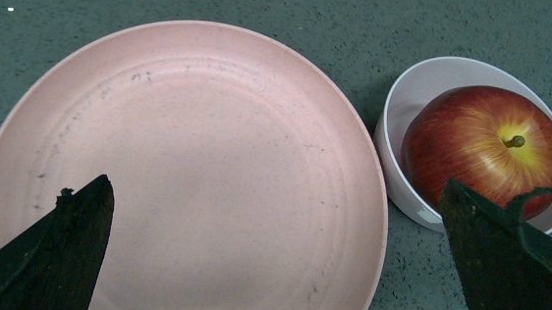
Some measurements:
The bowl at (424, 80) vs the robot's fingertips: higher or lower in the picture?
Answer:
higher
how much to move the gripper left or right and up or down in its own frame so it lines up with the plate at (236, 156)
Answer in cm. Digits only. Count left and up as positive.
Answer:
(1.1, -7.8)
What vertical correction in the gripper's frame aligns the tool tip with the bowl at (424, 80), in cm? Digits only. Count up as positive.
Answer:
-4.1
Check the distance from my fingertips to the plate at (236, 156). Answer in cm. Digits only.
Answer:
15.0
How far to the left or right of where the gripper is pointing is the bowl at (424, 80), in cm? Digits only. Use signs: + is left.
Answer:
-11.6
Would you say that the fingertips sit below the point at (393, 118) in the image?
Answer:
yes
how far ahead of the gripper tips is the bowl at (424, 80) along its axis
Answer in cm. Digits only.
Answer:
16.2
